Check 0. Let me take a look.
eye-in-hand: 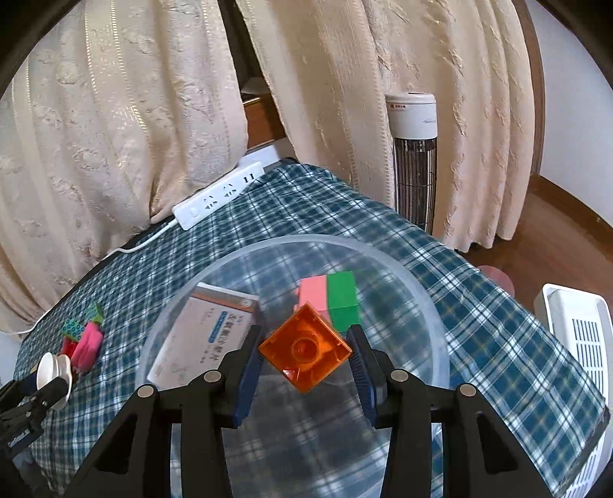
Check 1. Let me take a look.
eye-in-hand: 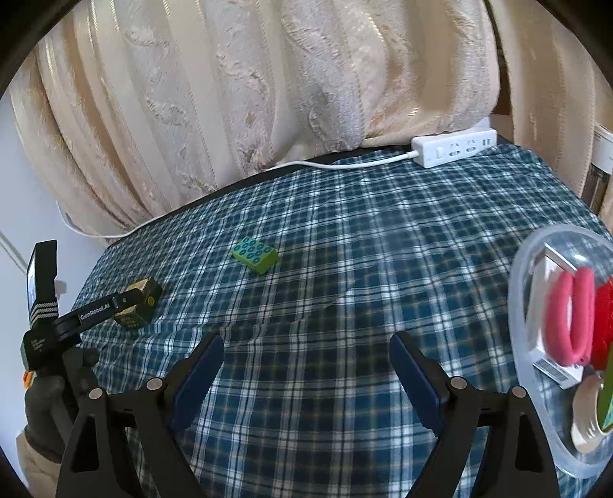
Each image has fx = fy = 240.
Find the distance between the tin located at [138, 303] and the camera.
Roughly 22.9 centimeters.
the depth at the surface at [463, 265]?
Roughly 16.5 centimeters.
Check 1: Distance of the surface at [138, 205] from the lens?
Roughly 45.8 centimeters.
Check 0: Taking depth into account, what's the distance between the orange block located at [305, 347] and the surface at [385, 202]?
Roughly 42.2 centimeters.
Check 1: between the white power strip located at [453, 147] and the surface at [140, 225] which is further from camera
The surface at [140, 225].
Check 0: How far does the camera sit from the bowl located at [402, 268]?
Roughly 14.5 centimeters.
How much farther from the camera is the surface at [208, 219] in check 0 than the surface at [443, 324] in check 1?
20.6 centimeters.
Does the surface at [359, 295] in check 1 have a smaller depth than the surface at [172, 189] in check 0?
Yep.
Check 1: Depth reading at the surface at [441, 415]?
Roughly 5.7 centimeters.
